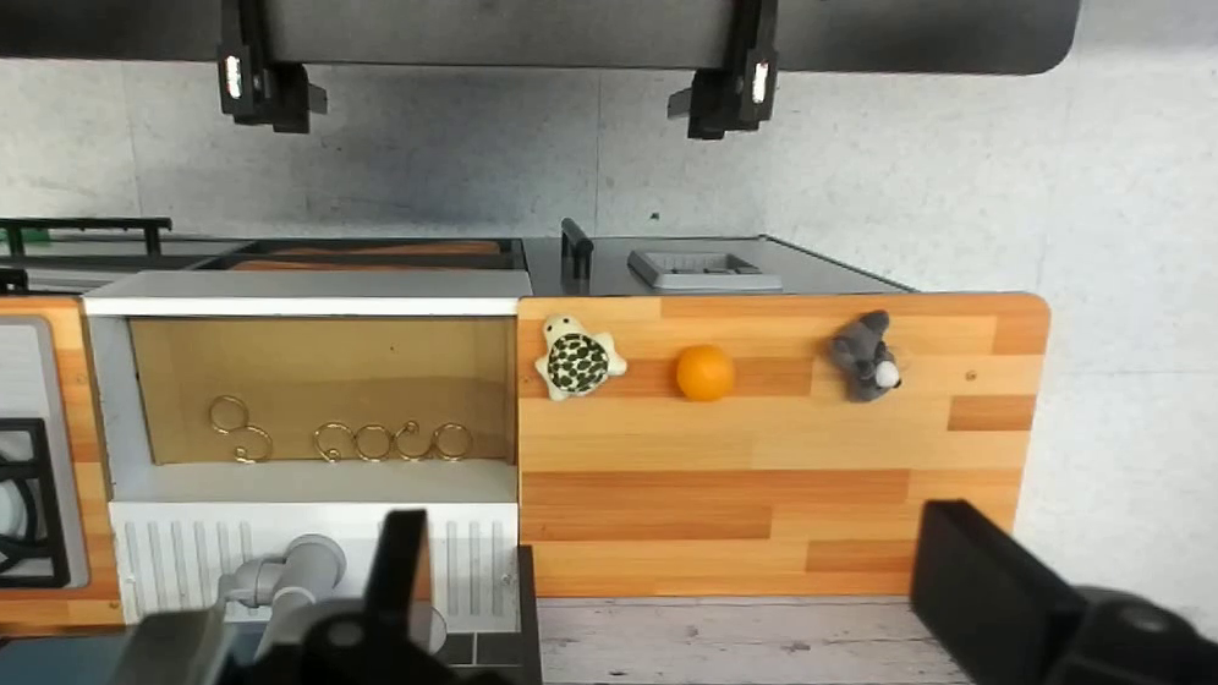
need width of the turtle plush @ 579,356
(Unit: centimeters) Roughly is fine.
approximately 6 centimeters

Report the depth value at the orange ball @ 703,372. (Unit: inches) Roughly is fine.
approximately 26 inches

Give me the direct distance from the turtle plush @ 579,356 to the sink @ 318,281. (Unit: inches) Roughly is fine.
approximately 10 inches

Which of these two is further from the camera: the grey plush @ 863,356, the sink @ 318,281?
the sink

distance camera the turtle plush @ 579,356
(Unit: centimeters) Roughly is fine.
approximately 67 centimeters

